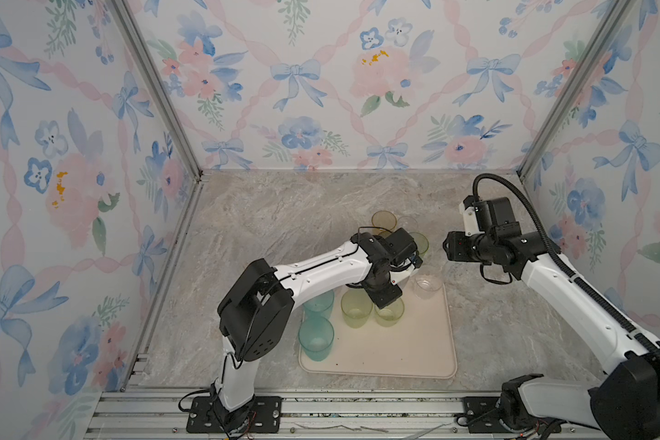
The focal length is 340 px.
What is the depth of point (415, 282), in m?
0.89
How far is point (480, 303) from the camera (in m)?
0.93
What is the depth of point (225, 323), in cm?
52.0
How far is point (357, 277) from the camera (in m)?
0.60
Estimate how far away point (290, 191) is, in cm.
119.7
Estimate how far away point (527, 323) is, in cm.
89.8
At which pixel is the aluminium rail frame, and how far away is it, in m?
(316, 429), 0.740 m
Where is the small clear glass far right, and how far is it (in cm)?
(427, 279), 94.7 cm
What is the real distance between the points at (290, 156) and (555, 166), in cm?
89.7
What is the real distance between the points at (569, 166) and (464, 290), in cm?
51.4
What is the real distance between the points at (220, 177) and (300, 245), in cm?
43.1
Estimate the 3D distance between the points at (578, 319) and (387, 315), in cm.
48.5
